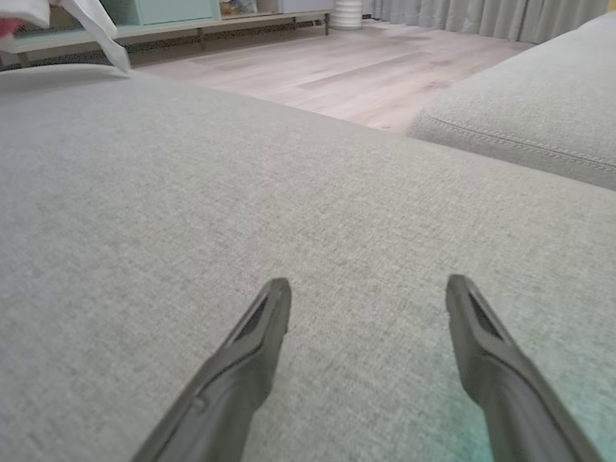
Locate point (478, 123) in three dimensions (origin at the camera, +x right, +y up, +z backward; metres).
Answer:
(0.190, 0.121, -0.420)

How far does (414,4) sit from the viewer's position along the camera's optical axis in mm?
3327

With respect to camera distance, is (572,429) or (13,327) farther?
(13,327)

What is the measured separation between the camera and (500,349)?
0.072 metres

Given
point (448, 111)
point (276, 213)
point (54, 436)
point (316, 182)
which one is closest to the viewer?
point (54, 436)

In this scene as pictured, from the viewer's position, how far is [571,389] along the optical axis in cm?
9.3

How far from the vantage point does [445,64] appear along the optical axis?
7.172ft

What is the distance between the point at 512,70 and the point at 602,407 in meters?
0.564

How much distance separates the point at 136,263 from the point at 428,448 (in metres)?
0.114

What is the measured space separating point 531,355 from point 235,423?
0.275ft

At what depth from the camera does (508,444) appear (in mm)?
61

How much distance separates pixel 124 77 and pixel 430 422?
1.322ft

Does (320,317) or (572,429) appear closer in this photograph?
(572,429)

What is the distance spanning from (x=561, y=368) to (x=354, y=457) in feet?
0.212

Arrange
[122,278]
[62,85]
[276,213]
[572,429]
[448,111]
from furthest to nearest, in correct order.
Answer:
[448,111]
[62,85]
[276,213]
[122,278]
[572,429]

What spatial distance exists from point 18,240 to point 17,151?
0.104m

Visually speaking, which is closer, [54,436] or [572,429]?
[572,429]

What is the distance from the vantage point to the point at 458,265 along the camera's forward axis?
0.139 metres

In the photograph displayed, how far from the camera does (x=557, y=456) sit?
0.179 feet

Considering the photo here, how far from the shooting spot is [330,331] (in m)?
0.114

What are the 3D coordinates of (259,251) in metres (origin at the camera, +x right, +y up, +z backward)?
(-0.018, -0.008, -0.149)

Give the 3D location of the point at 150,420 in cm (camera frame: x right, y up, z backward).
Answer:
(-3.7, -4.5, -9.5)

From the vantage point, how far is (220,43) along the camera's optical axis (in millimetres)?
2559
